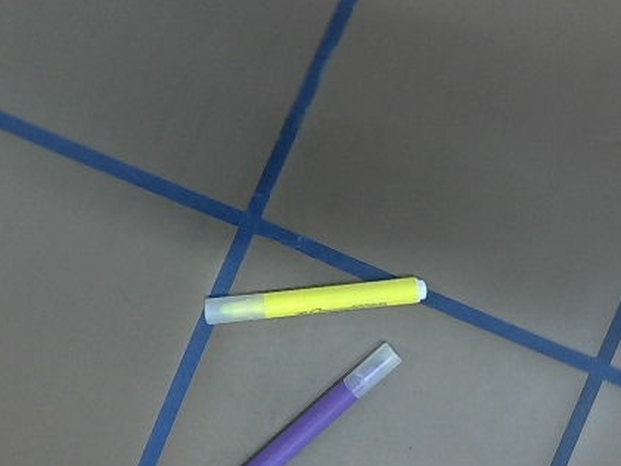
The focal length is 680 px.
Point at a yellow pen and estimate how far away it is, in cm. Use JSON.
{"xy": [399, 291], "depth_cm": 39.8}
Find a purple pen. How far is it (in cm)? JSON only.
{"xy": [382, 360], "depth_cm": 39.9}
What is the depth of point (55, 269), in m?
0.387
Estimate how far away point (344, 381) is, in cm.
39.4
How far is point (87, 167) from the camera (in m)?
0.388
